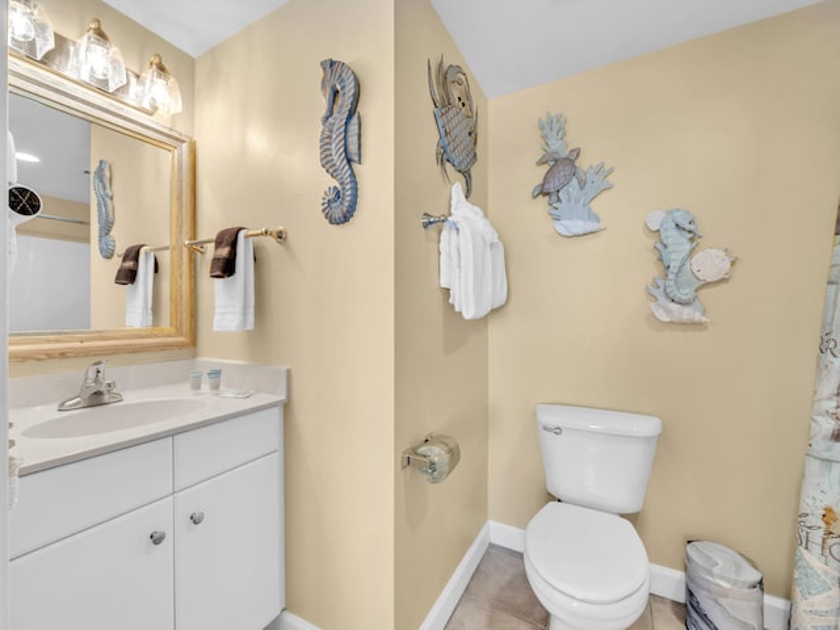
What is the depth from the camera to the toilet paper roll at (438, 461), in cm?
116.6
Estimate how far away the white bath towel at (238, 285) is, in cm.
131.4
